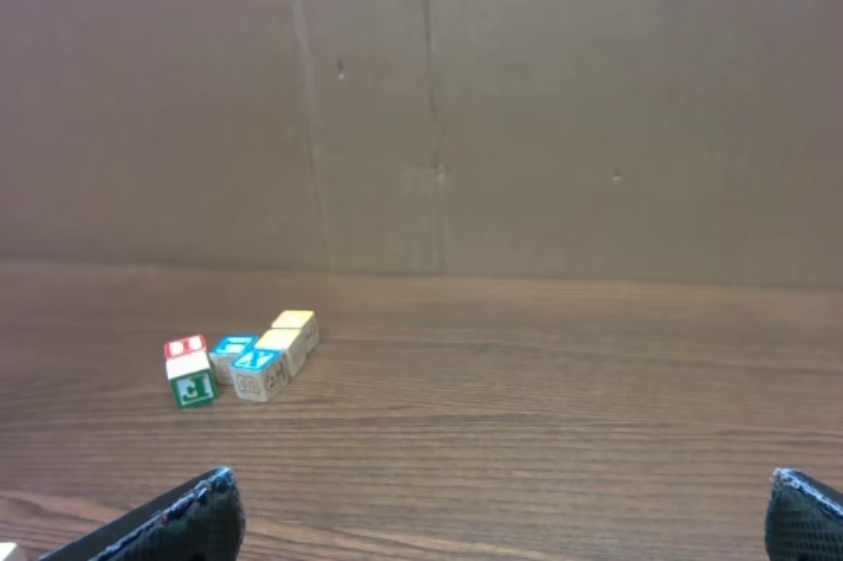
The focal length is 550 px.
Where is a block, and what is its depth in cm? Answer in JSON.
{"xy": [257, 370], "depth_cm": 42.0}
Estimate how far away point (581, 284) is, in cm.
61.9
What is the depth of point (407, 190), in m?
0.615
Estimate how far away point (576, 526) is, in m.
0.316
